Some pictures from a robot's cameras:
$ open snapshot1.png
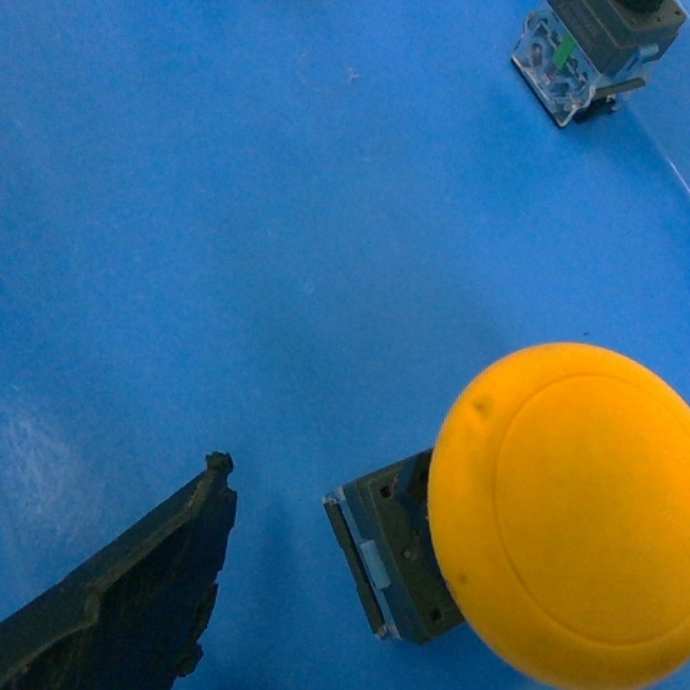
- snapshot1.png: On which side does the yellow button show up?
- right
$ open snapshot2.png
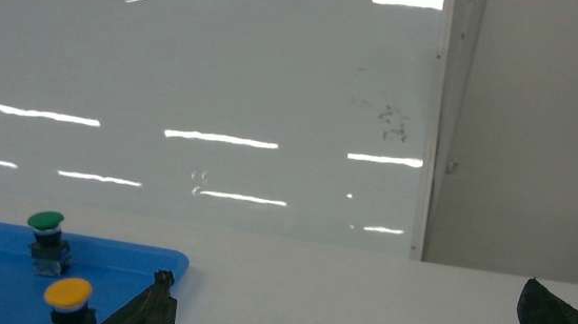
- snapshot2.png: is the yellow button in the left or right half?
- left
